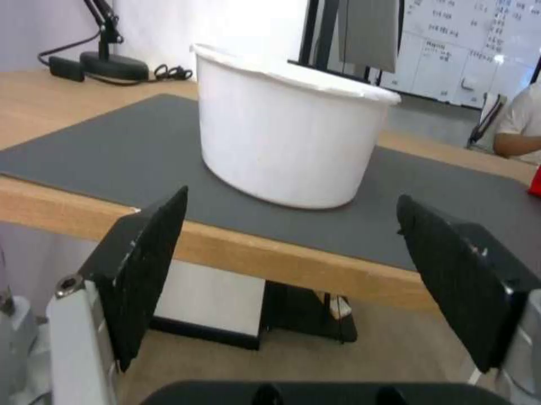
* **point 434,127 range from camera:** 304.2 cm
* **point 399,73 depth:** 276.1 cm
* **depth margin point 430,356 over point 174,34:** 52.7 cm
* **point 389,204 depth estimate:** 33.6 cm
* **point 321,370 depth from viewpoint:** 114.7 cm
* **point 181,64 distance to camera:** 80.7 cm
